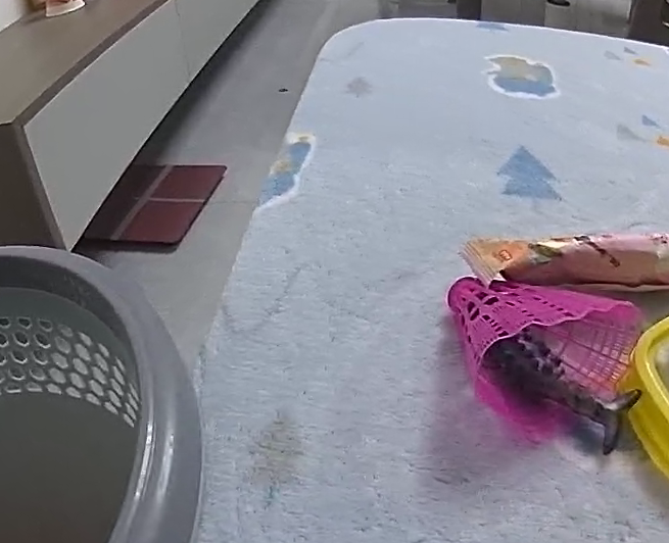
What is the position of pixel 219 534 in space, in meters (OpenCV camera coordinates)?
(-0.036, 0.080, 0.178)

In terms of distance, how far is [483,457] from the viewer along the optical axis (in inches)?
7.73

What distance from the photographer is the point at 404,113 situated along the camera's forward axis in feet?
1.30

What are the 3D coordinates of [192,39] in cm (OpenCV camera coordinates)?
(-26.9, -46.0, 114.3)

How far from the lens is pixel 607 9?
2.32 meters

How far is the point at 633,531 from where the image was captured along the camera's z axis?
0.17 metres

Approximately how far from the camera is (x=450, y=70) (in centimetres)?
45.7

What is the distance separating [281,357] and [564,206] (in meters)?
0.17

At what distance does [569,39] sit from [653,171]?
25.2 centimetres

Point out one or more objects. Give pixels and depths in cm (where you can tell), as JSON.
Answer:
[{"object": "pink snack packet", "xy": [617, 259], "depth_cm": 23.2}, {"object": "grey perforated plastic waste basket", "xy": [166, 439], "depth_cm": 18.2}, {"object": "magenta mesh cone", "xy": [534, 340]}]

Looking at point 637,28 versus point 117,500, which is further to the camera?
point 637,28

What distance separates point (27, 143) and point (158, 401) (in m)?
0.55

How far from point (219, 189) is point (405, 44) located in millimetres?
727

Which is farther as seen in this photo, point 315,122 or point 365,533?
point 315,122

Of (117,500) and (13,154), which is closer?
(117,500)

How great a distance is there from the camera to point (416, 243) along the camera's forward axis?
28.8 centimetres

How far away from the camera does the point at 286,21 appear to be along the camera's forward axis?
2079 mm

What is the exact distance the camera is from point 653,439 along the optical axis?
19.0cm
